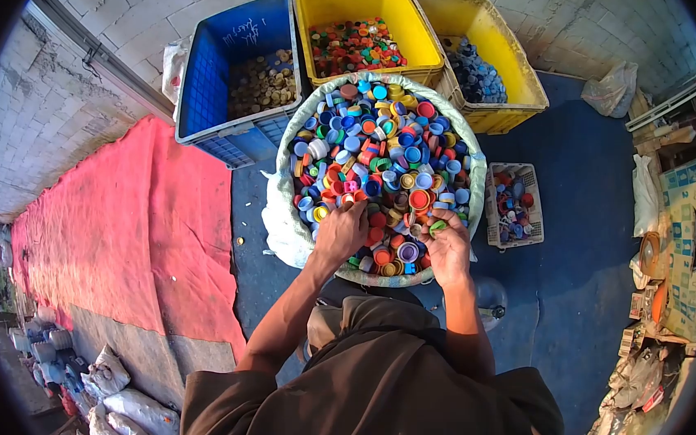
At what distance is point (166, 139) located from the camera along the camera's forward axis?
1419mm

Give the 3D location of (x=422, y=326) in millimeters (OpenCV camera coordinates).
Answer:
(154, 229, 476)

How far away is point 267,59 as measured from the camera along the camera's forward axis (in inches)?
38.68

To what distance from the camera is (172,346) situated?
4.584ft

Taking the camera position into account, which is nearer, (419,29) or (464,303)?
(464,303)

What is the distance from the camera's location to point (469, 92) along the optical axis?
0.827 m

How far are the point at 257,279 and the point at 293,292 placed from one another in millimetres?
1122

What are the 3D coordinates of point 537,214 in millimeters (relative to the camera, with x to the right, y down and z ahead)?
(1134, -6, 1194)

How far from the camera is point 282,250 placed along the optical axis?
0.907 metres

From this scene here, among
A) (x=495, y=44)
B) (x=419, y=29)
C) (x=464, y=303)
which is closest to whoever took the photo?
(x=464, y=303)

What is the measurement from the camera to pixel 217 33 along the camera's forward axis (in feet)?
2.528

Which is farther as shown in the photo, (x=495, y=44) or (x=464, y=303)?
(x=495, y=44)

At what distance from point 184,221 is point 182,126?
39.26 inches

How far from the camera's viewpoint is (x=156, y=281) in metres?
1.397

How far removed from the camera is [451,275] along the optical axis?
1.204 feet

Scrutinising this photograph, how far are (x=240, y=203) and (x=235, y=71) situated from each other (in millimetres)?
760

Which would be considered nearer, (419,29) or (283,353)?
(283,353)

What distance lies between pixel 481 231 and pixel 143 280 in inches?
94.98

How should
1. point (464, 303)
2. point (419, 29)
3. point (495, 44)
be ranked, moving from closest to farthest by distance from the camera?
point (464, 303) < point (419, 29) < point (495, 44)

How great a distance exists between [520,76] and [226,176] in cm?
161.4

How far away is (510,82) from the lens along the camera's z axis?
2.622ft

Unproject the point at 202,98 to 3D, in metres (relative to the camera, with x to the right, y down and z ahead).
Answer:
(-0.547, -0.435, 0.747)

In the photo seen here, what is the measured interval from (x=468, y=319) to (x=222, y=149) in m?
0.844
